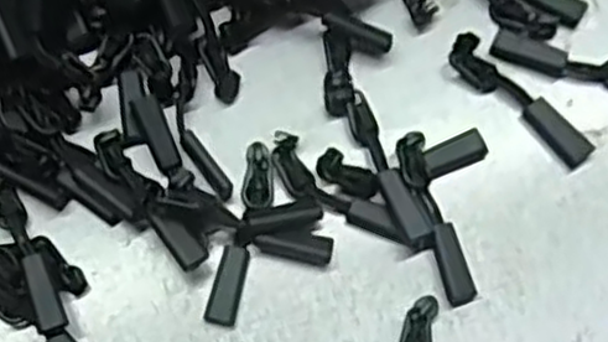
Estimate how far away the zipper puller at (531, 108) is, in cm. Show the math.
Opposite edges: (454, 42), (584, 163)
Physical size ≈ 5.6 cm
Size in the image = √((584 − 454)² + (163 − 42)²) = 178 px
Focal length ≈ 890 px
Distance = focal length × physical size ÷ size in the image = 890 × 5.6 ÷ 178 = 28.0 cm
